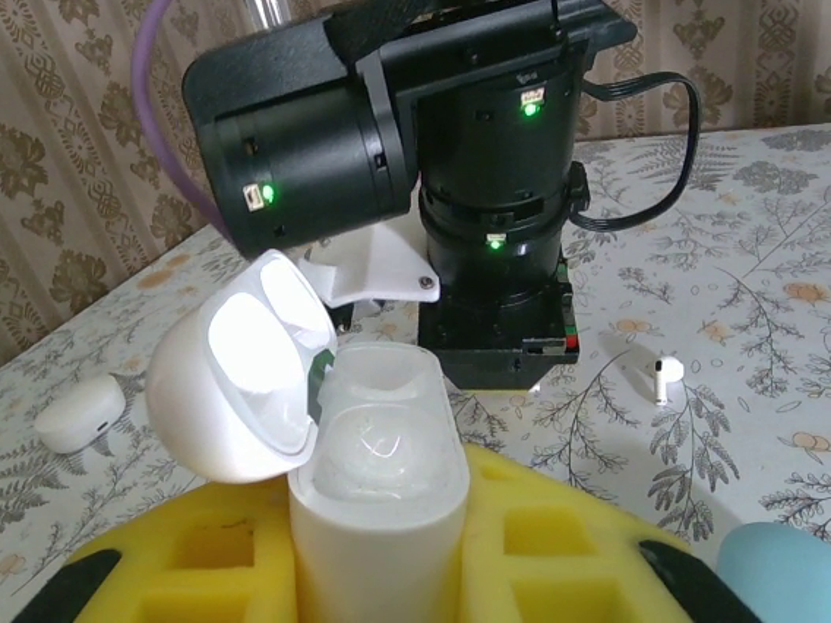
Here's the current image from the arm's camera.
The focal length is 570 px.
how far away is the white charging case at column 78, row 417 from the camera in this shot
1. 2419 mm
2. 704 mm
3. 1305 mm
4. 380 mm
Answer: 4. 380 mm
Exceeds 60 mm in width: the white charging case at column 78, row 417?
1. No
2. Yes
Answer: 1. No
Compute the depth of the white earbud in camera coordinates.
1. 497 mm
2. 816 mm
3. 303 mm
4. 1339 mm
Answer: 3. 303 mm
